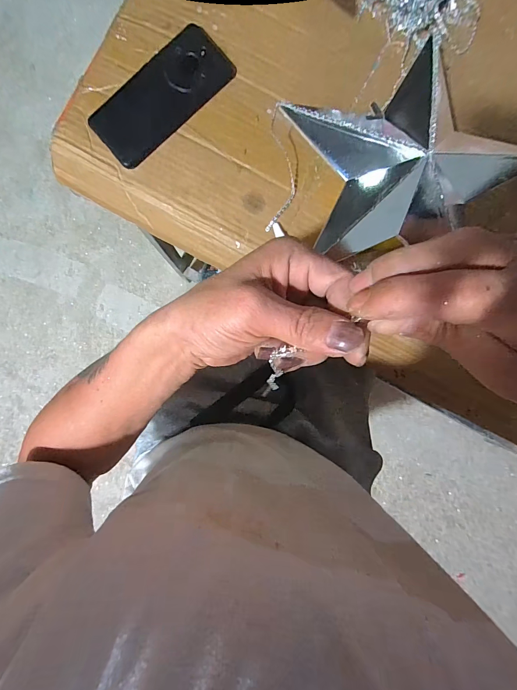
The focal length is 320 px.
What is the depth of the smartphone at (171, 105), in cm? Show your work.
Edges: (106, 147), (217, 45)
Real size across the line of sight: about 17.5 cm
Size in pixels = sqrt((217 - 106)^2 + (147 - 45)^2) = 151 px
Distance = focal length * real size / size in pixels = 320 * 17.5 / 151 = 37.1 cm
